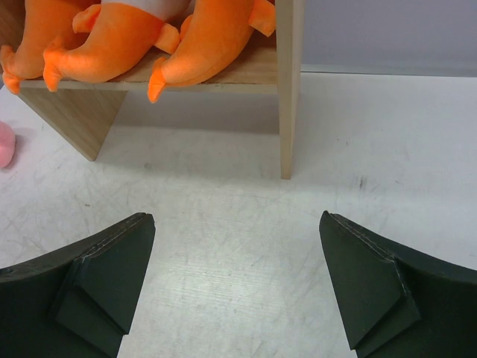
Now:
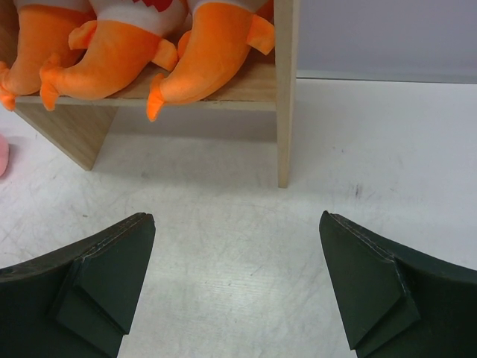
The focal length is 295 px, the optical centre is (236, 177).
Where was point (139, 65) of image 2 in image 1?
[142, 48]
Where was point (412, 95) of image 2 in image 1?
[419, 89]
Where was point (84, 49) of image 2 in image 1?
[88, 32]
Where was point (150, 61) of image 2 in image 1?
[152, 45]
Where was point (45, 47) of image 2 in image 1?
[50, 30]
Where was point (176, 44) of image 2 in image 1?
[179, 28]
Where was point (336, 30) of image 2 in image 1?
[342, 23]
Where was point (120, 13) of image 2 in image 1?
out of view
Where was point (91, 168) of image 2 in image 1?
[95, 159]
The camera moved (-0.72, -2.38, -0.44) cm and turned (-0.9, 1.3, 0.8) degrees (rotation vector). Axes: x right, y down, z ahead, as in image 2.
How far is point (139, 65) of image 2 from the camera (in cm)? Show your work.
In image 1: (142, 48)
Lens distortion: small
Without the rotation = (142, 48) rotated by (0.9, -1.3, -0.8) degrees = (132, 43)
Parallax in y = 43 − 65 = -22 px
Pixels from centre = 43 − 177 = -134 px
Depth = (focal length × move down − pixels from centre × move ahead) / parallax = (295 × (-2.38) − (-134) × (-0.44)) / (-22) = (-702.1 − 58.96) / (-22) = -761.06 / (-22) = 34.6 cm
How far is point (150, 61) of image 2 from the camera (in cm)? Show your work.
In image 1: (152, 45)
Lens distortion: small
Without the rotation = (152, 45) rotated by (0.9, -1.3, -0.8) degrees = (142, 40)
Parallax in y = 40 − 61 = -21 px
Pixels from centre = 40 − 177 = -137 px
Depth = (focal length × move down − pixels from centre × move ahead) / parallax = (295 × (-2.38) − (-137) × (-0.44)) / (-21) = (-702.1 − 60.28) / (-21) = -762.38 / (-21) = 36.3 cm
